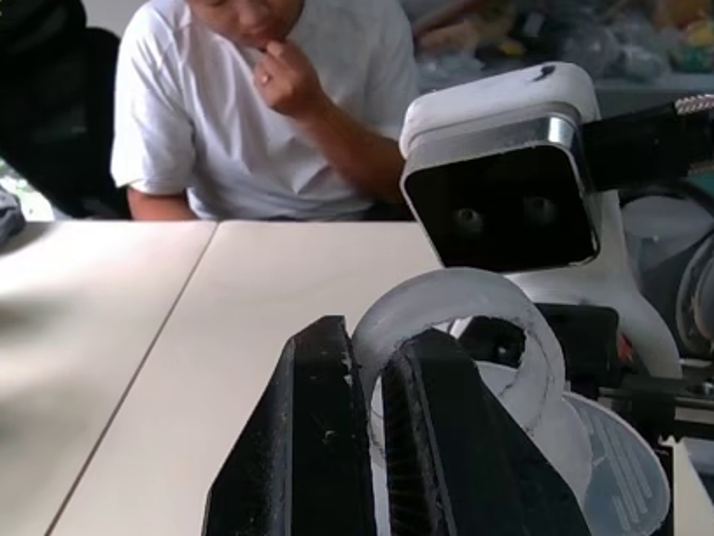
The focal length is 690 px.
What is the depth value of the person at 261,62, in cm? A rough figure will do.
Approximately 89 centimeters.
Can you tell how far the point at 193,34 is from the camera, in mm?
897 millimeters.
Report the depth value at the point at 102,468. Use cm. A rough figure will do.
The camera is 42 centimeters from the point at 102,468.
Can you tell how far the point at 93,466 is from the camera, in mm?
420 millimeters from the camera.
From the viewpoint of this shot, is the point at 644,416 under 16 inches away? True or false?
True.
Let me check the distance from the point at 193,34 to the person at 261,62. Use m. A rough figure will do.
Around 0.10 meters.
